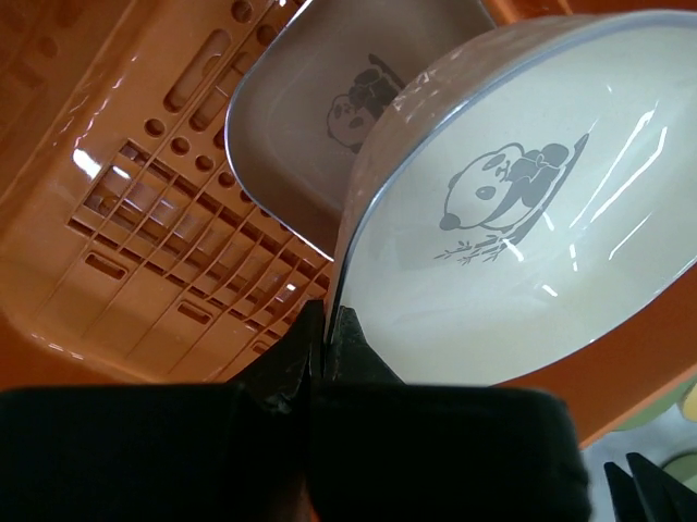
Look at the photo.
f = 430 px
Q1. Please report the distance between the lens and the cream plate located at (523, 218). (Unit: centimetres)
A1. 16.9

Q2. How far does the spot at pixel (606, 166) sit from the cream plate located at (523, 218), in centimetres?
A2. 3.4

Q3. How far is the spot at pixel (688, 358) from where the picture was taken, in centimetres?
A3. 18.8

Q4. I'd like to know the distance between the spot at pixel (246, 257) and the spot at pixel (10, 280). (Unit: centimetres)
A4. 14.1

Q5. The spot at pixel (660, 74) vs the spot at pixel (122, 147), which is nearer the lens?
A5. spot at pixel (660, 74)

